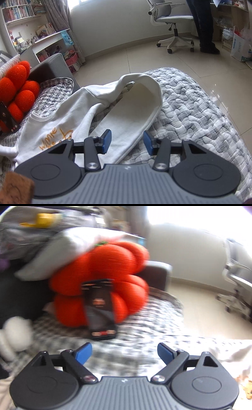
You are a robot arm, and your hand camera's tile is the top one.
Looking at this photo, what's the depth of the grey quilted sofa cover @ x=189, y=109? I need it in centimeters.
19.8 cm.
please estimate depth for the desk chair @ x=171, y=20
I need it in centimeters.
105.3 cm.
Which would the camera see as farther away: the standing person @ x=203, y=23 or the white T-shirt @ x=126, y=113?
The standing person.
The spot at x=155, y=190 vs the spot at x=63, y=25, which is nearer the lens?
The spot at x=155, y=190.
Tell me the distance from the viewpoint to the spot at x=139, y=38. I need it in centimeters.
177.6 cm.
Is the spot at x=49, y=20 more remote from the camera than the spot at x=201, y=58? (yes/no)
Yes.
